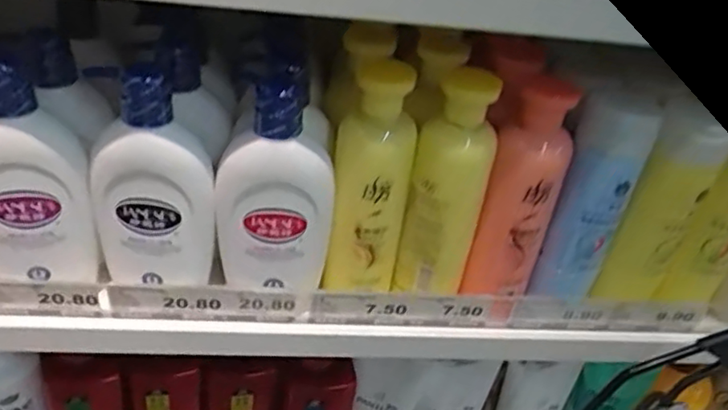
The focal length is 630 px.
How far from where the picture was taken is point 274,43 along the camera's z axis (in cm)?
52.2

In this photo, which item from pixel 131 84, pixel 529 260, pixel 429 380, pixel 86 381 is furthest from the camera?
pixel 429 380

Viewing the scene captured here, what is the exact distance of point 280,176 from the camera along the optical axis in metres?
0.465

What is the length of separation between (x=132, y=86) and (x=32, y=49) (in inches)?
3.73

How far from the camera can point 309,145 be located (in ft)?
1.530

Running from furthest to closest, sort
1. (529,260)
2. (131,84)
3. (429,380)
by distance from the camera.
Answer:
(429,380) → (529,260) → (131,84)

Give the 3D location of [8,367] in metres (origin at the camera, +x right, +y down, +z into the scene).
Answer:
(-0.342, 0.157, 0.603)

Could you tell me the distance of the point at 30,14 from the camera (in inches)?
22.10

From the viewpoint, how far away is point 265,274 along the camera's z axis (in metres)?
0.517

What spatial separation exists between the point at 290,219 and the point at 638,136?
0.271 metres

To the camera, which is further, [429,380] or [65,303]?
[429,380]

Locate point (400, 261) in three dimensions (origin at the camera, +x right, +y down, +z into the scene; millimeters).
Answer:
(33, 52, 571)

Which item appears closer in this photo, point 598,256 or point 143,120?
point 143,120

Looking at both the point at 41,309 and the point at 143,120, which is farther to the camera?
the point at 41,309

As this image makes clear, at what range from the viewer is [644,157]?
482mm

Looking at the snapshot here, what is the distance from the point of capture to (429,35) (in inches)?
18.82

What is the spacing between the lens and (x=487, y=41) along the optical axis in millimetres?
455

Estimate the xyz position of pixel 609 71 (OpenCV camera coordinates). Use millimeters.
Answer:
(187, -101, 478)

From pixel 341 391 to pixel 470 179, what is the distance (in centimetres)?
26.0

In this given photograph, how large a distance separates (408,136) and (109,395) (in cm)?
39.2

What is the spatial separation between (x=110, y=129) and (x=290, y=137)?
0.420ft

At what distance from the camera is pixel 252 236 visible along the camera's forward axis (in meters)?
0.498

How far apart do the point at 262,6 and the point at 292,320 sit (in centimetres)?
27.9
